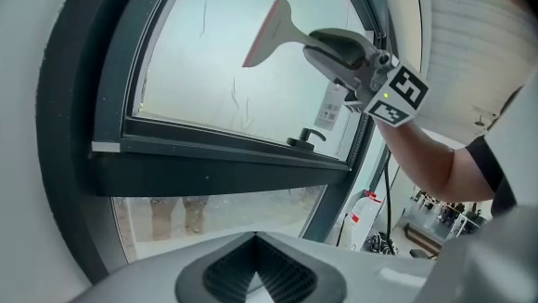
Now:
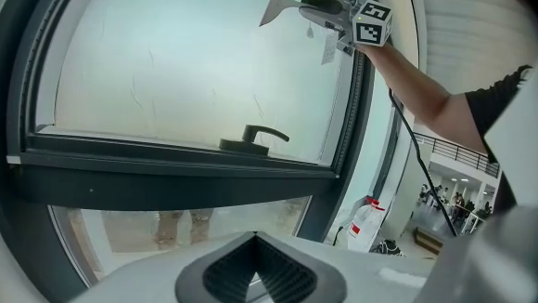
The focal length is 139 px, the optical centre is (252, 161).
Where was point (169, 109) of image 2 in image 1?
[256, 110]
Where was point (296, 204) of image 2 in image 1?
[312, 191]
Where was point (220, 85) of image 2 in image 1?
[289, 94]
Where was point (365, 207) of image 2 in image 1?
[364, 199]
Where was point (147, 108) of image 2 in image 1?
[241, 107]
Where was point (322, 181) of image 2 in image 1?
[337, 173]
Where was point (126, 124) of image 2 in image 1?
[222, 118]
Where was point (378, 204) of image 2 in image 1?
[376, 197]
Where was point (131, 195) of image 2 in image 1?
[236, 181]
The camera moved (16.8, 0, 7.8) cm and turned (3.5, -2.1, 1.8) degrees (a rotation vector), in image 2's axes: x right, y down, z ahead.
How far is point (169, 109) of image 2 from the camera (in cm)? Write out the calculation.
In image 1: (256, 110)
Lens distortion: too large to triangulate
Depth by eye ~ 22.3 cm
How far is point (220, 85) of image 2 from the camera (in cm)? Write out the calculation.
In image 1: (289, 94)
Lens distortion: too large to triangulate
Depth by eye ~ 26.1 cm
